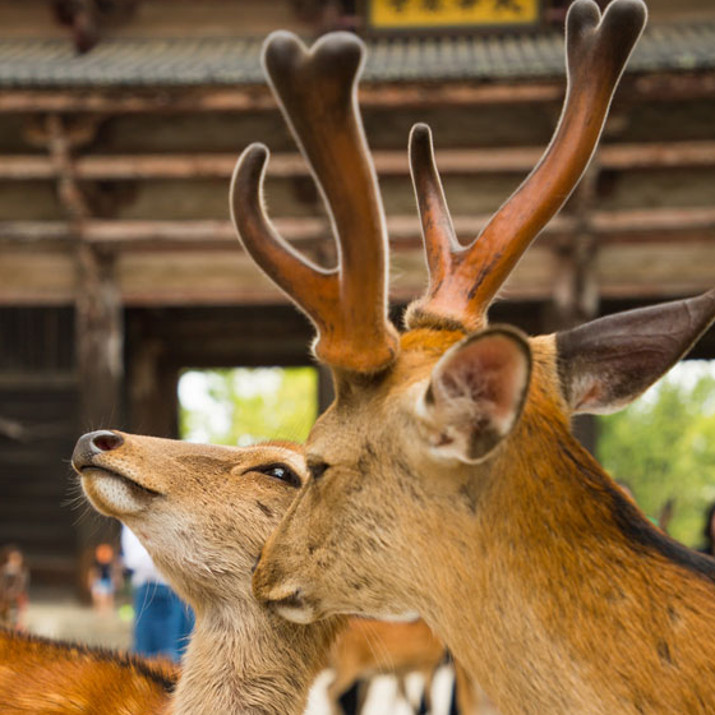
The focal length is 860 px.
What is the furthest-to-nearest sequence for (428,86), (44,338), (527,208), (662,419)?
(662,419) → (44,338) → (428,86) → (527,208)

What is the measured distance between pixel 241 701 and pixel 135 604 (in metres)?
2.73

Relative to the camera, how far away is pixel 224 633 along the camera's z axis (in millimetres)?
1727

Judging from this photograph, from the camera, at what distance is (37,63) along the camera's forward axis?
27.4 feet

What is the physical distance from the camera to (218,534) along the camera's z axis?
1.69 meters

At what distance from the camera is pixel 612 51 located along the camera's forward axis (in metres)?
1.31

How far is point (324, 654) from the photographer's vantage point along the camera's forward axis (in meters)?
1.86

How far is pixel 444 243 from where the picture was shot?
1.44 metres

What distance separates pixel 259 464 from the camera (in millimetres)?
1801

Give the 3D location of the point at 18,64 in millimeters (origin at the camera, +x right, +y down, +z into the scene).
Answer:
(-3257, -2815, 8218)

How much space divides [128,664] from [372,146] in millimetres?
6650

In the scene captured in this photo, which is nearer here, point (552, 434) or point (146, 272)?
point (552, 434)

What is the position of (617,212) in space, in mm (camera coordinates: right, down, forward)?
(2386, -1331, 7897)

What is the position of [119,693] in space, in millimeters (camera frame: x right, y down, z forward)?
(-530, 749, 1905)

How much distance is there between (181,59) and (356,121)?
305 inches

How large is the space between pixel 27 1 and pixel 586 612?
1003 centimetres

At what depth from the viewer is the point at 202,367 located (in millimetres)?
12390

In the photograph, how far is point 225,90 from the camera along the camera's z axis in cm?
720

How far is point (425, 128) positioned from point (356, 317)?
1.91ft

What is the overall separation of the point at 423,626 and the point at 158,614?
2.18 metres

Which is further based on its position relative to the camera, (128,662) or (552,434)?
(128,662)

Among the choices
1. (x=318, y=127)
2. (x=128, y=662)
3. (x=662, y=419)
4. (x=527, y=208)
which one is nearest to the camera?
(x=318, y=127)

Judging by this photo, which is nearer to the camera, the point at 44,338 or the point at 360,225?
the point at 360,225
